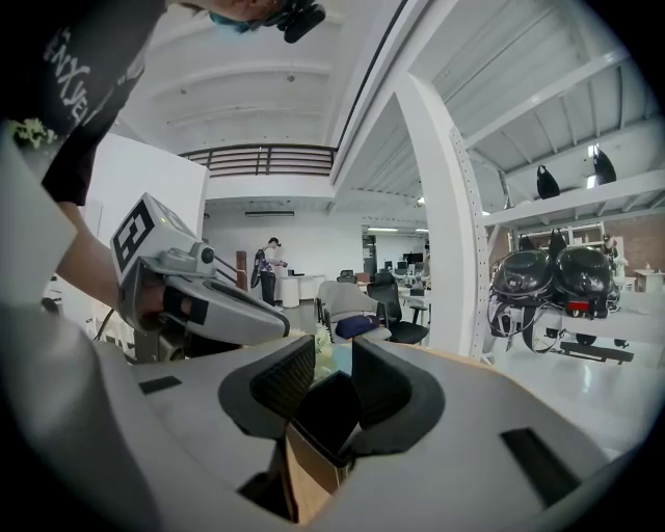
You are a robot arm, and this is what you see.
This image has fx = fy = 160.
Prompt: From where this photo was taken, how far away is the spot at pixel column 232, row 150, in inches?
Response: about 108.8 in

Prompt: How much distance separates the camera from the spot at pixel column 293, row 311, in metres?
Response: about 3.454 m

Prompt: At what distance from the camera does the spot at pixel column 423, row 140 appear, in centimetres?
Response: about 73.6 cm

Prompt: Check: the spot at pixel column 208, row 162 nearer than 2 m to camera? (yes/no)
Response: no

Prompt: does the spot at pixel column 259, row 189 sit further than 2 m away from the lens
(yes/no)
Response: yes

